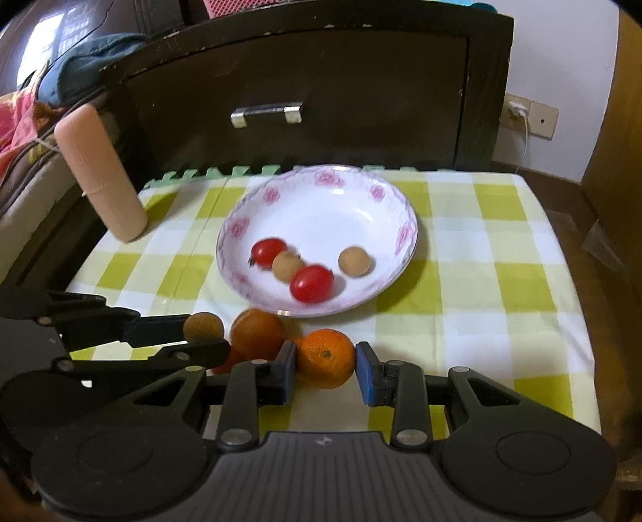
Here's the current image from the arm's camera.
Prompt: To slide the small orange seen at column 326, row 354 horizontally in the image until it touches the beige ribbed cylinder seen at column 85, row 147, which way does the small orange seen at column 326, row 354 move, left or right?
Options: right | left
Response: left

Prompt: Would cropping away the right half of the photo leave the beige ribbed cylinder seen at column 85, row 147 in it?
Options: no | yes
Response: yes

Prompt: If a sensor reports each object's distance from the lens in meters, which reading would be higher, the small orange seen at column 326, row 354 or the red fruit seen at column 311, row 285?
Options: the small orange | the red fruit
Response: the red fruit

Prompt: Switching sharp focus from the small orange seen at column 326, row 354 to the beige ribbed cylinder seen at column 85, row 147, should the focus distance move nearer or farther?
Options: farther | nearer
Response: farther

